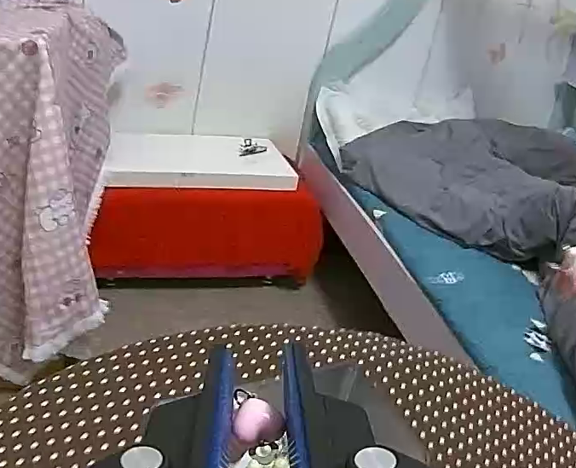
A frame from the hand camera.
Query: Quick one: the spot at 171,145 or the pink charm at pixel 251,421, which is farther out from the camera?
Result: the spot at 171,145
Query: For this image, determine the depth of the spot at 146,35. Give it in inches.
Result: 57.3 in
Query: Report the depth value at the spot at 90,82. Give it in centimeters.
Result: 116.7 cm
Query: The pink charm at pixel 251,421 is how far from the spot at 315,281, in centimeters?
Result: 163.2 cm
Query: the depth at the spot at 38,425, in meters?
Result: 0.310 m
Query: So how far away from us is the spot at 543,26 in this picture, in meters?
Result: 1.798 m
